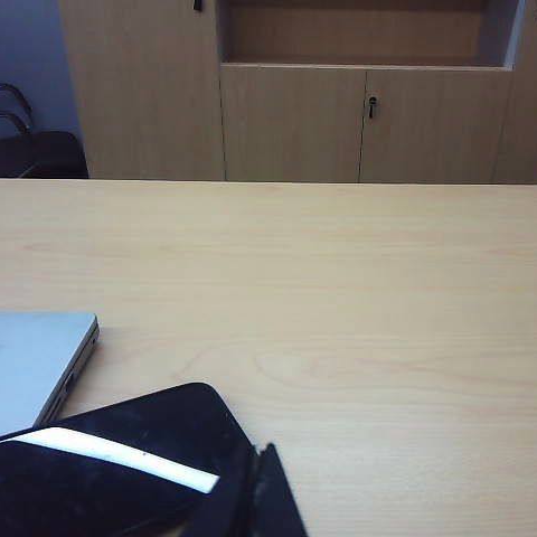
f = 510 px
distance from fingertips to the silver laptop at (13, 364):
29.4 centimeters.
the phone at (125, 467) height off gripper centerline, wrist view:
Down by 14.5 centimeters.
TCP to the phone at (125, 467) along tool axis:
10.8 centimeters.
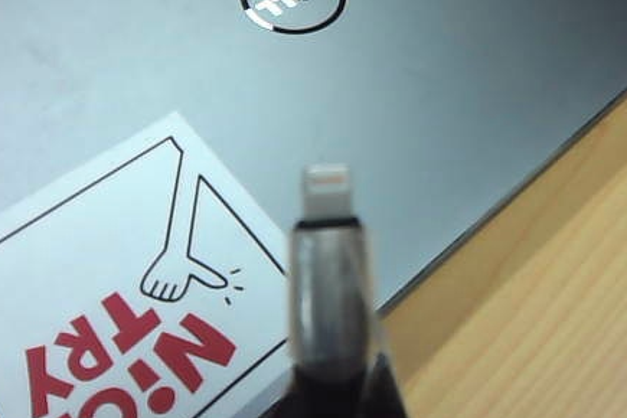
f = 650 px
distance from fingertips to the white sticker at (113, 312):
11.3 centimeters.
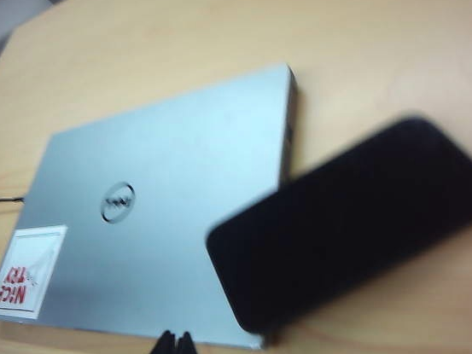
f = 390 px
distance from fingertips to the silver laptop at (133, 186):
27.6 centimeters.
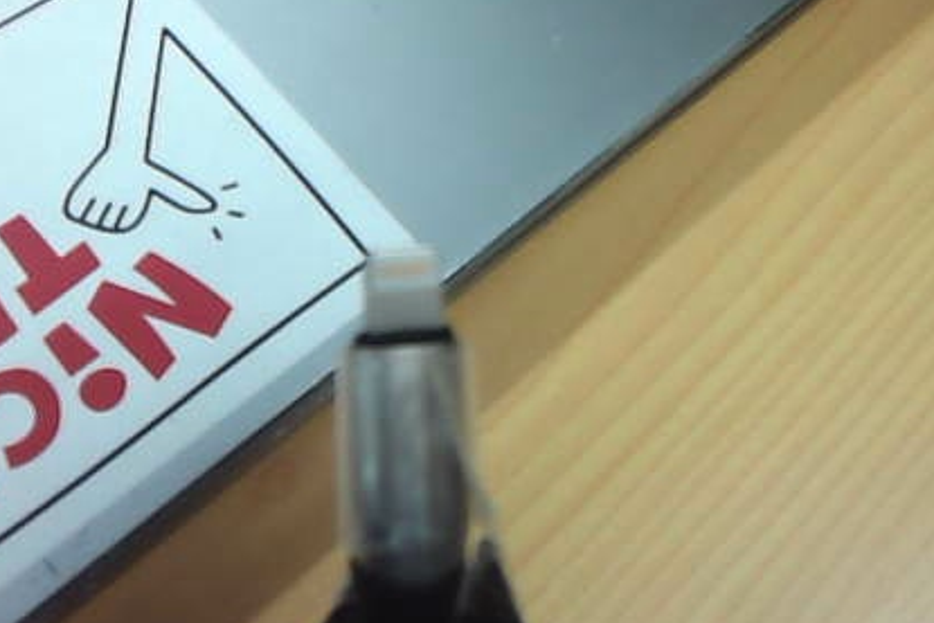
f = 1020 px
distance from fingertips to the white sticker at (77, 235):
9.9 centimeters.
